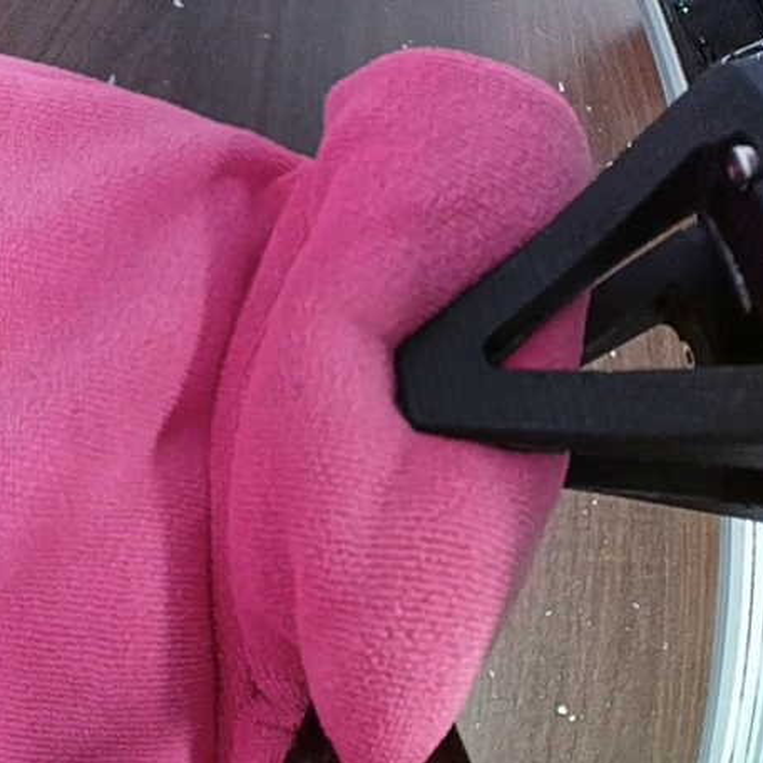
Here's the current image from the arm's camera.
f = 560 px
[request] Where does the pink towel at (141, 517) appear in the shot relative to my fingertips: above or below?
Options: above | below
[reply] above
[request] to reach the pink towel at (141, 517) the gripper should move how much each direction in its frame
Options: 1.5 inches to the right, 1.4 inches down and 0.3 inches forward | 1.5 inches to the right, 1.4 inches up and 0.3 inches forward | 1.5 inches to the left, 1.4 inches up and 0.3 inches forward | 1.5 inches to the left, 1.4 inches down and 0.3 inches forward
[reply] 1.5 inches to the left, 1.4 inches up and 0.3 inches forward
